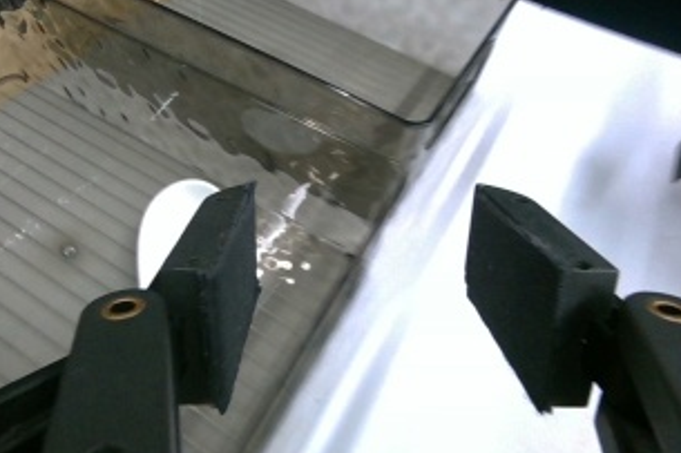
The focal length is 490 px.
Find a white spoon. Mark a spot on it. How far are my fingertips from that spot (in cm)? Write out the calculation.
Where the fingertips would meet: pixel (362, 224), depth ≈ 11.4 cm
White spoon: pixel (166, 230), depth ≈ 23.1 cm
Ahead = object depth - fingertip depth = 23.1 - 11.4 = 11.7 cm
Right of the fingertips ≈ -8.4 cm
Down from the fingertips ≈ 1.1 cm
Distance = sqrt(ahead^2 + right^2 + down^2) = sqrt(11.7^2 + (-8.4)^2 + 1.1^2) = 14.4 cm
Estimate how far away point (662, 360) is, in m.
0.056
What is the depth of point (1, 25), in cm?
27.7
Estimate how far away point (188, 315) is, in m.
0.071
